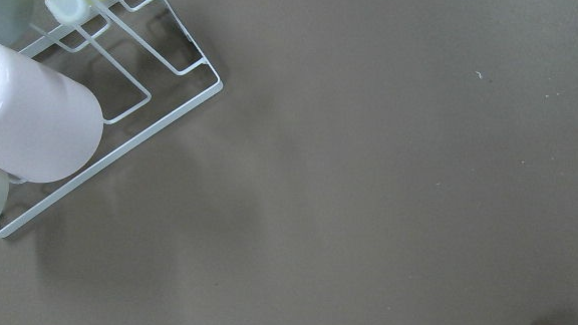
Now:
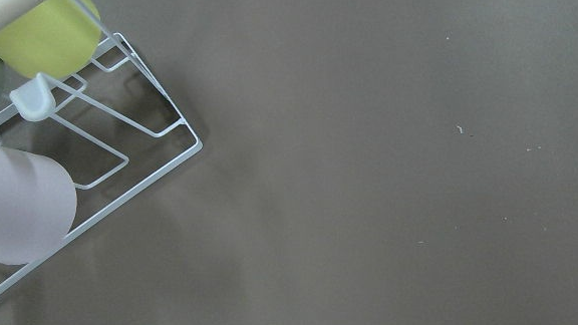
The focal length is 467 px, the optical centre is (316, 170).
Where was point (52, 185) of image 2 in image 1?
[81, 101]
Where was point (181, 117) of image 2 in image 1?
[203, 57]
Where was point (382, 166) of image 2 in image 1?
[401, 109]
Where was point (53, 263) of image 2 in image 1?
[75, 196]
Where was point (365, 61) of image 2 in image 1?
[386, 7]
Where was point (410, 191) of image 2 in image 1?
[429, 133]
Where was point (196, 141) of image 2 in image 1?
[217, 81]
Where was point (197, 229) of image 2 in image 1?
[217, 166]
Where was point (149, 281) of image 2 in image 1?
[169, 215]
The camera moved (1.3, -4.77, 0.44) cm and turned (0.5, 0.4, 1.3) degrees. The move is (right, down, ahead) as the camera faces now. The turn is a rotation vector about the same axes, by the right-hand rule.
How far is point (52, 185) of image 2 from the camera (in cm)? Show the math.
Same point in image 1: (81, 101)
Lens distortion: small
With the camera's turn undone = (81, 101) rotated by (-0.5, -0.4, -1.3) degrees = (76, 110)
Disparity in y = 110 - 185 = -75 px
Pixels from centre = 110 - 170 = -60 px
Depth = (focal length × move down - pixels from centre × move ahead) / disparity = (467 × (-4.77) - (-60) × 0.44) / (-75) = (-2227.59 - (-26.4)) / (-75) = -2201.19 / (-75) = 29.3 cm
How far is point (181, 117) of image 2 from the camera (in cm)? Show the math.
Same point in image 1: (203, 57)
Lens distortion: small
With the camera's turn undone = (203, 57) rotated by (-0.5, -0.4, -1.3) degrees = (197, 64)
Disparity in y = 64 - 117 = -53 px
Pixels from centre = 64 - 170 = -106 px
Depth = (focal length × move down - pixels from centre × move ahead) / disparity = (467 × (-4.77) - (-106) × 0.44) / (-53) = (-2227.59 - (-46.64)) / (-53) = -2180.95 / (-53) = 41.1 cm
